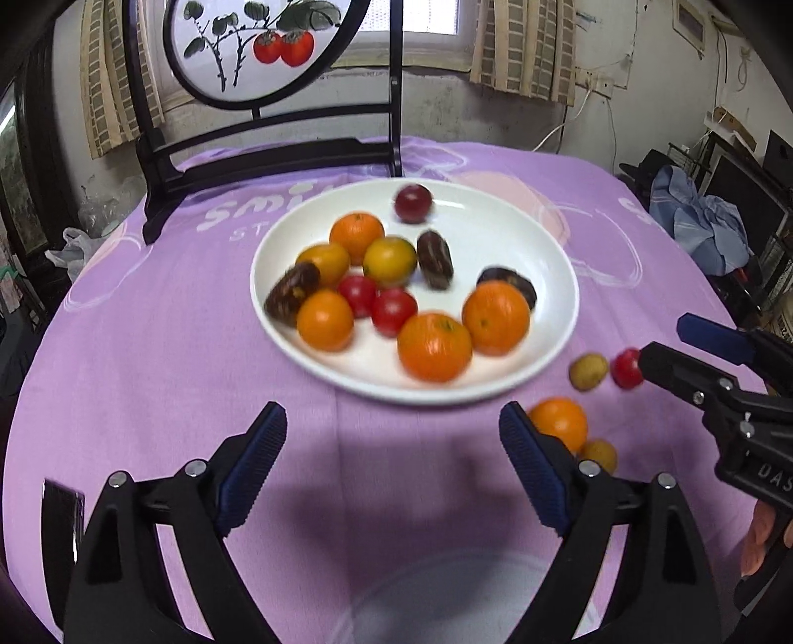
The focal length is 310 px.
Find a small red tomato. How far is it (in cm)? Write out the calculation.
Position in the image: (395, 307)
Opposite edges: (376, 328), (407, 293)
Apparent size = √((407 - 376)² + (328 - 293)²) = 47 px
True size ≈ 3.0 cm
Distance = focal length · true size / apparent size = 310 · 3.0 / 47 = 19.8 cm
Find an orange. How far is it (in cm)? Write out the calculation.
Position in the image: (433, 345)
Opposite edges: (397, 347), (472, 347)
Apparent size = 472 - 397 = 75 px
True size ≈ 4.2 cm
Distance = focal length · true size / apparent size = 310 · 4.2 / 75 = 17.4 cm
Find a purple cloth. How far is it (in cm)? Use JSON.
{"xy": [155, 360], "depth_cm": 19.1}
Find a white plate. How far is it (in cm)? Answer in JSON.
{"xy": [485, 231], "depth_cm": 28.1}
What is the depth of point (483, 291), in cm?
17.9
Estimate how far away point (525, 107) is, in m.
0.76
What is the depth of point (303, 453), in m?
0.16
